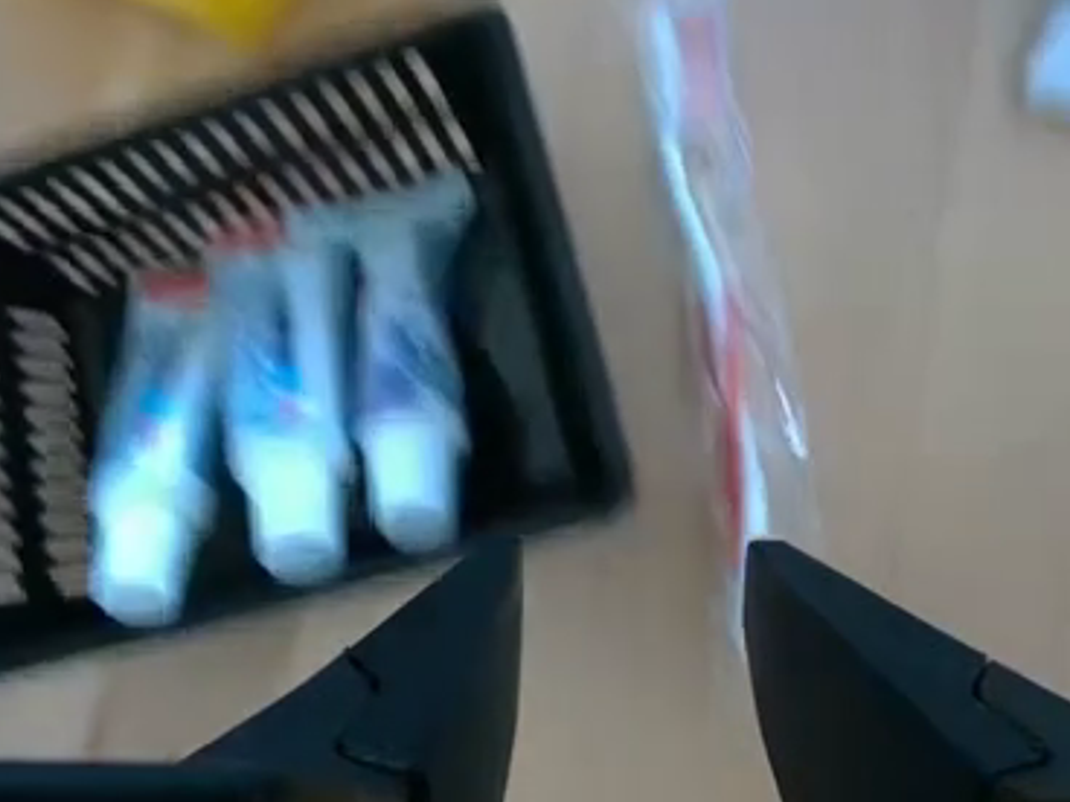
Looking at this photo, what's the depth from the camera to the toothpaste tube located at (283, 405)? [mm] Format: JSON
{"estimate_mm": 199}
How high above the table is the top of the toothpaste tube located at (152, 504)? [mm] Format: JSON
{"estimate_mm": 57}
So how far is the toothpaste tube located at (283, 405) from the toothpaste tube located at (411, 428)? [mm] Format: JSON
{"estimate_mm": 30}
